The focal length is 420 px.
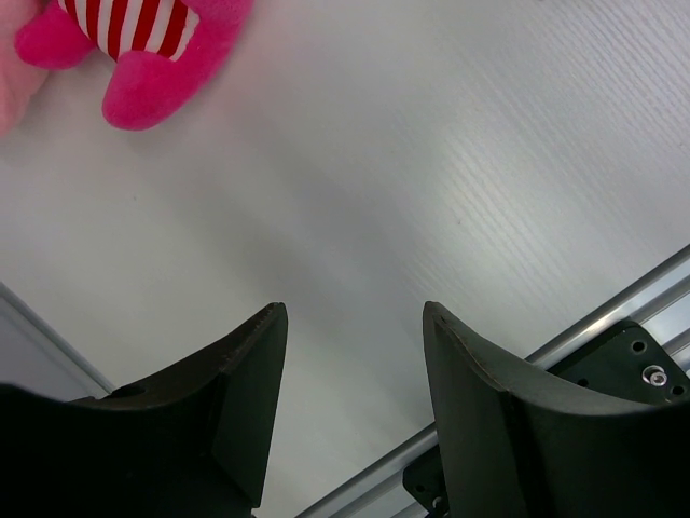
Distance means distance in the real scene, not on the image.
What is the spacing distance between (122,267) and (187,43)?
0.17m

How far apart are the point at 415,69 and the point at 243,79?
0.10m

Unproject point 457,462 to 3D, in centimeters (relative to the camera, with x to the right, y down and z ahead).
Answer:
(2.5, 4.8, 9.9)

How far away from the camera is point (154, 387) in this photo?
0.07 meters

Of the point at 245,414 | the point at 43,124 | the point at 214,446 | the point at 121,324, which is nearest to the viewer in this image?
the point at 214,446

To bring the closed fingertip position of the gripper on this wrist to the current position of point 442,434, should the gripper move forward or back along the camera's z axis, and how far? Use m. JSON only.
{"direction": "back", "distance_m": 0.033}

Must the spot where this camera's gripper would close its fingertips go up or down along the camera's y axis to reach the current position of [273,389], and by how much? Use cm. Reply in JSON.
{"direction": "down", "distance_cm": 2.0}

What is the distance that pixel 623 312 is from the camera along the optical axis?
0.26 meters

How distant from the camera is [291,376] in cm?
31.0

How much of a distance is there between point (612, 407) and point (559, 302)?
0.25 metres

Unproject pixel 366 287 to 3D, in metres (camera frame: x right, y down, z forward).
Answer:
(0.010, 0.019, 0.283)

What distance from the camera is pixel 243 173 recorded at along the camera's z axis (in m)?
0.27

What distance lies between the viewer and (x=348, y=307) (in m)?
0.29

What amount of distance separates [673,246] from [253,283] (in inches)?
10.45

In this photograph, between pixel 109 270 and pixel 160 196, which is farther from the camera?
pixel 109 270

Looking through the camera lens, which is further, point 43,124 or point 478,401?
point 43,124

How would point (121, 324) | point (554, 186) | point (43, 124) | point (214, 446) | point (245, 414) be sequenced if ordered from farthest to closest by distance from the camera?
point (121, 324), point (43, 124), point (554, 186), point (245, 414), point (214, 446)

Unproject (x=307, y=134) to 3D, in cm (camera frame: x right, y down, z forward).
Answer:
(-2.7, -7.8, 26.1)

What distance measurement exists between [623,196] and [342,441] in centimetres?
25.4

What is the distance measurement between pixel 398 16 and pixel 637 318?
235 millimetres

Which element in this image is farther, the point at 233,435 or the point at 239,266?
the point at 239,266

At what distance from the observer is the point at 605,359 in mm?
270

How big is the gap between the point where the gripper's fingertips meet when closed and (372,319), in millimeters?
142

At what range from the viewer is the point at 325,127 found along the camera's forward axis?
0.26 meters

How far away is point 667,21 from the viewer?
219mm

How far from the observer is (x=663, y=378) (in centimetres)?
26.7

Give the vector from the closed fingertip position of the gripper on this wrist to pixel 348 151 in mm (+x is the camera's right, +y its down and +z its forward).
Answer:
(-2, -86, 111)
